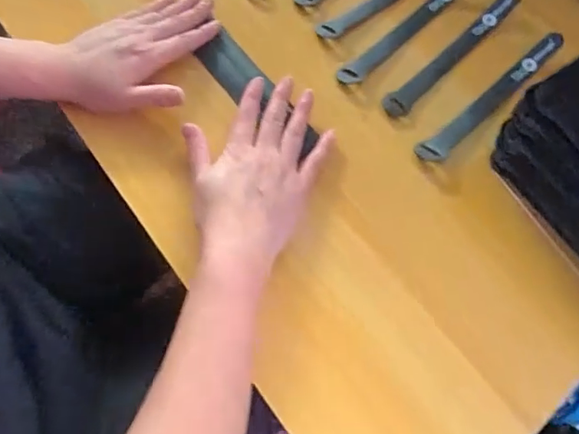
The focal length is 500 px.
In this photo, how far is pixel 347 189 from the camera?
414 mm

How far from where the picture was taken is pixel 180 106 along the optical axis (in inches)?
16.99

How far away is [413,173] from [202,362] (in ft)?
0.755

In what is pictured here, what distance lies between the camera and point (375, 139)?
0.432m

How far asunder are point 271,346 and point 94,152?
235 millimetres

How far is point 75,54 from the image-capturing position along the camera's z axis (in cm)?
42.5

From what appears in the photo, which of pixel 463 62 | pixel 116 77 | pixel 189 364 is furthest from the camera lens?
pixel 463 62

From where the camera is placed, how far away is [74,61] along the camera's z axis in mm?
424

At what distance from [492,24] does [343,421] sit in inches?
15.54

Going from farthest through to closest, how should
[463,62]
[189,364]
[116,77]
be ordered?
[463,62] > [116,77] > [189,364]

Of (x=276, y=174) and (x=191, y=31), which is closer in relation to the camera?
(x=276, y=174)

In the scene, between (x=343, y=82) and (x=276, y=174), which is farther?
(x=343, y=82)

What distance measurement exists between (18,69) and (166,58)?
0.124 metres

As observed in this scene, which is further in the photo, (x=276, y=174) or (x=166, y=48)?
(x=166, y=48)

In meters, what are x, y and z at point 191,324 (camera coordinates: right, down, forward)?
(-0.064, 0.068, 0.343)

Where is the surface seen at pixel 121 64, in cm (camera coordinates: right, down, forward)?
(-14.6, -13.4, 42.4)

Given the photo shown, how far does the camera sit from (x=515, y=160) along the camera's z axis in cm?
39.6

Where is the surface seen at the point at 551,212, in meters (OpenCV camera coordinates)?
(0.211, -0.006, 0.399)

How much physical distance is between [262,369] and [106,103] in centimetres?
26.1

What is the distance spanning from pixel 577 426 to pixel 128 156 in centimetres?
44.3

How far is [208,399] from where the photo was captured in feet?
1.093

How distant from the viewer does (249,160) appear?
15.67 inches

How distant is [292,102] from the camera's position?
42.5cm
